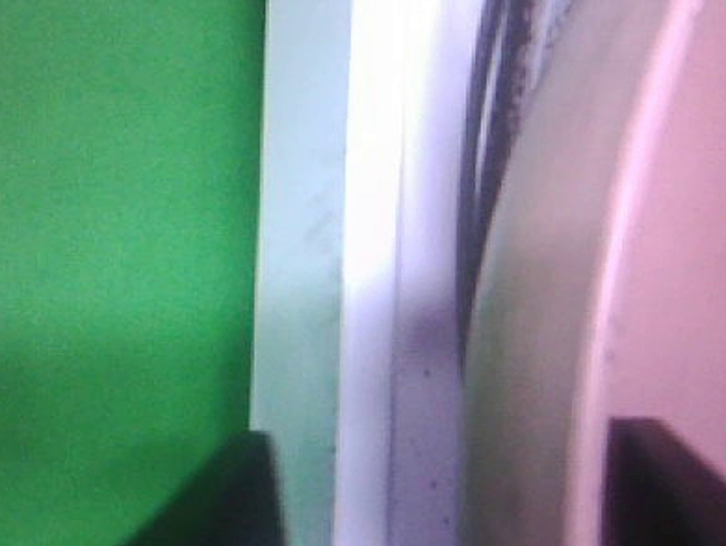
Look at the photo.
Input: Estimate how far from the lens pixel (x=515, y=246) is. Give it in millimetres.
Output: 97 mm
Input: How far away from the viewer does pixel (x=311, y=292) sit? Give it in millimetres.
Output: 129 mm
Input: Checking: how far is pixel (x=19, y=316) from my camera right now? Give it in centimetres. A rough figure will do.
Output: 14 cm
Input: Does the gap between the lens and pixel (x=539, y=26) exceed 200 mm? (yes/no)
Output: no
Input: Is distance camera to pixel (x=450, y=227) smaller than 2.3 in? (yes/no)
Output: no
